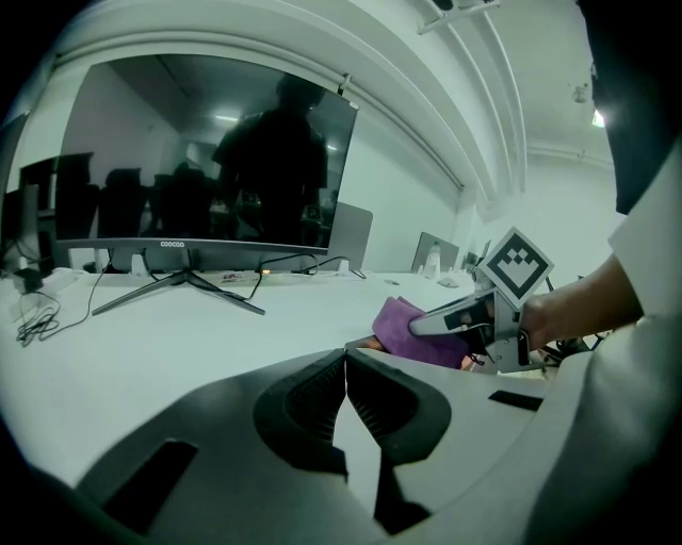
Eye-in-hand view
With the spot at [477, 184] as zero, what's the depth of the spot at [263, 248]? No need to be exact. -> About -1.15 metres.
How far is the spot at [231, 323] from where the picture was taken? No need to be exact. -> About 0.22 metres.
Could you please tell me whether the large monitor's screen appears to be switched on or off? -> The monitor's screen appears to be switched off, as it is dark and shows reflections.
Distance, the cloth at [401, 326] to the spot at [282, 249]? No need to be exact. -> About 0.26 metres.
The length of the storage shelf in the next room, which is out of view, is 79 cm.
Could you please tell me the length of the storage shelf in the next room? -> It is 79 cm.
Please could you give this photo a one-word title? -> Workstation
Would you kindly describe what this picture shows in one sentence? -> A wide-angle view from a gripper shows a white desk with a large dark monitor and some cables, while a person's hand on the right holds another gripper device next to a purple cloth.
